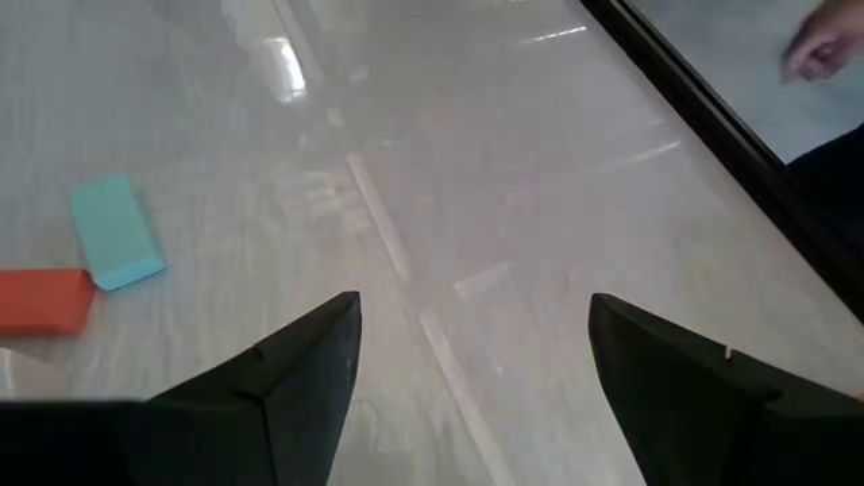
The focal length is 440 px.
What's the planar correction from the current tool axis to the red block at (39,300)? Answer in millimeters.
197 millimeters to the left, 44 millimeters down.
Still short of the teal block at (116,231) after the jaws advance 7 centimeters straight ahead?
Yes.
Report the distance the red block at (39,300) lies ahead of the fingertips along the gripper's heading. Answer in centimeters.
8.8 centimeters.
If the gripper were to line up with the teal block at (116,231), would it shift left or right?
Left.
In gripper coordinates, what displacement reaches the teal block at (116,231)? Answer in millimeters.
175 millimeters to the left, 20 millimeters down, 119 millimeters forward.
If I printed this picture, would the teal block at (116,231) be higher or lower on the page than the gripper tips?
Higher.
